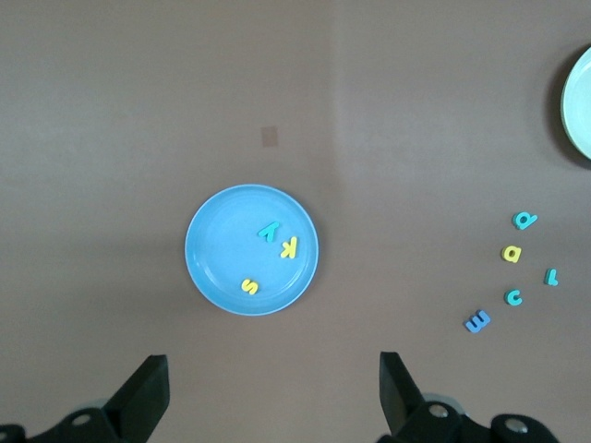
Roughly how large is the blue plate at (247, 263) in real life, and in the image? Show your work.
True size ≈ 19.8 cm
Edges: (185, 250), (318, 250)
Apparent size = 318 - 185 = 133 px
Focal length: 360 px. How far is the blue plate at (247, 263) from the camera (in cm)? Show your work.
Distance = focal length · true size / apparent size = 360 · 19.8 / 133 = 53.6 cm
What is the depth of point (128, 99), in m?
0.528
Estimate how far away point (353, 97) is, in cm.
53.3
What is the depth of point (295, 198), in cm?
54.9
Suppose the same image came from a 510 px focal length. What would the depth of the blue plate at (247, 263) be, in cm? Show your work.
Distance = focal length · true size / apparent size = 510 · 19.8 / 133 = 75.9 cm
